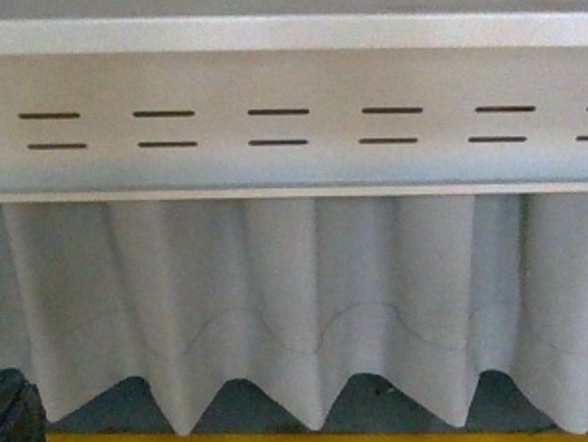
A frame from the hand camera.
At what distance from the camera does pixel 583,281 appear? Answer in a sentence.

Pixel 583,281 sits about 73.7 cm away.

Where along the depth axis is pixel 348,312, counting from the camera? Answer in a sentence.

It's roughly 79.9 cm from the lens.

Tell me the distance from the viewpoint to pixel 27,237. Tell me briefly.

Estimated at 71.3 cm.

